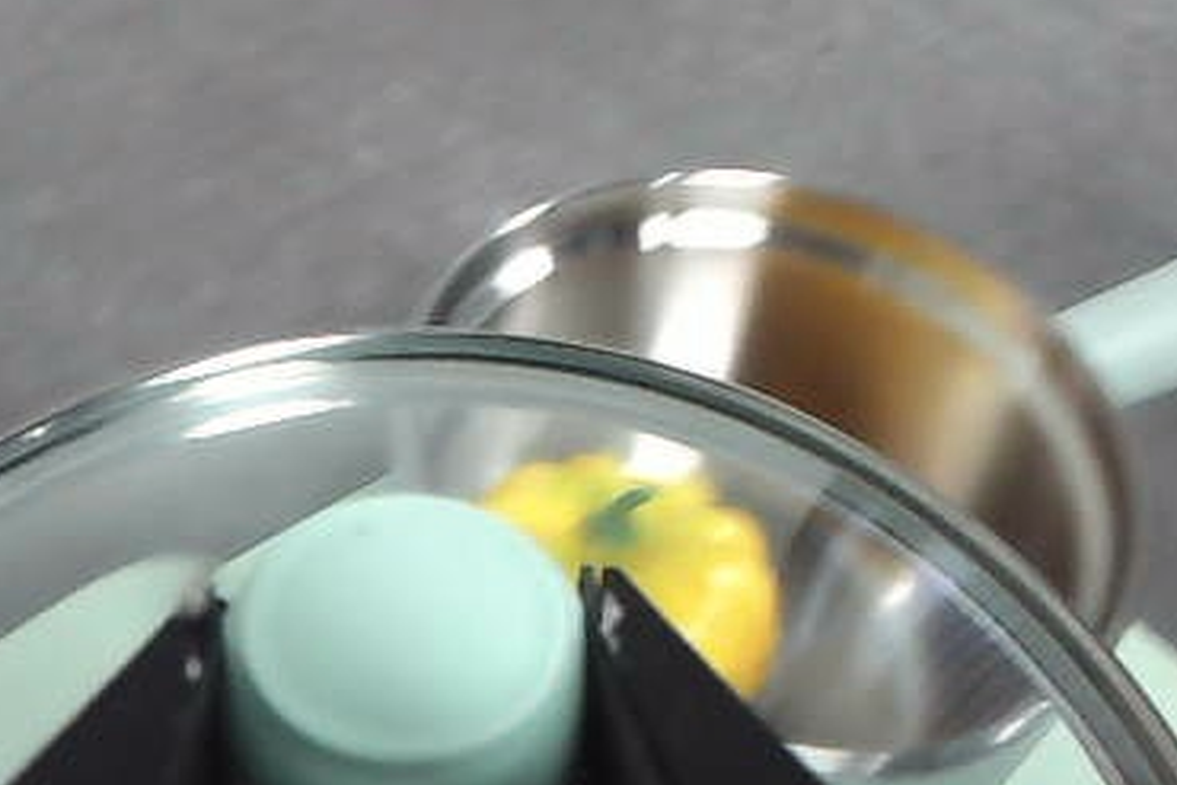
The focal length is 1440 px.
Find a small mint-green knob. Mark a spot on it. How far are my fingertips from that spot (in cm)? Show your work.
Where the fingertips would meet: at (405, 575), depth ~ 13.3 cm
Small mint-green knob: at (400, 630), depth ~ 11.0 cm
Forward = object depth - fingertip depth = 11.0 - 13.3 = -2.3 cm
Right of the fingertips ~ 0.0 cm
Down from the fingertips ~ 0.0 cm
Straight-line distance = sqrt(forward**2 + right**2 + down**2) = sqrt((-2.3)**2 + 0.0**2 + 0.0**2) = 2.3 cm
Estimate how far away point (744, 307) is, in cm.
36.7
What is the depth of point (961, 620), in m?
0.167
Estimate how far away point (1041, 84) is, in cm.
63.2
